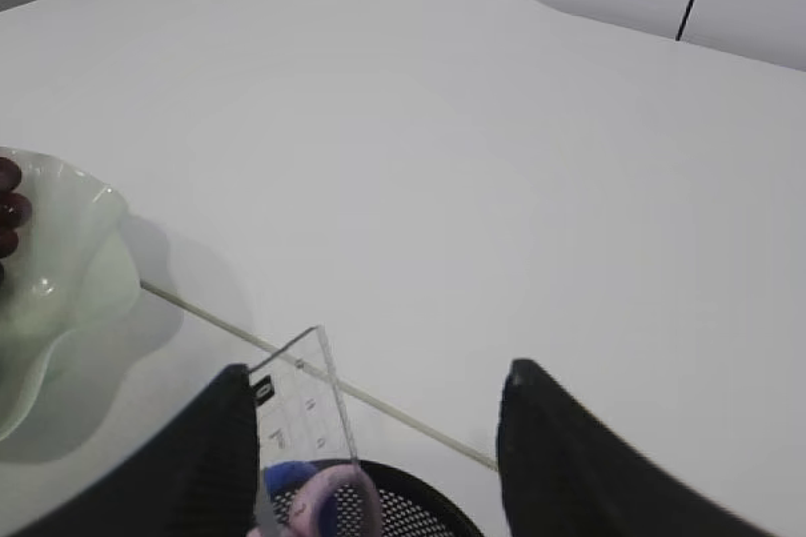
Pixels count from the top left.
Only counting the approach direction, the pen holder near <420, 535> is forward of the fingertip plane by 2.6 centimeters.
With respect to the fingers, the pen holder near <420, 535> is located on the right.
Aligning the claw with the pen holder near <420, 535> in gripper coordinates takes 1.2 centimeters right and 6.8 centimeters down.
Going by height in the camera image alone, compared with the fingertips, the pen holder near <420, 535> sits lower.
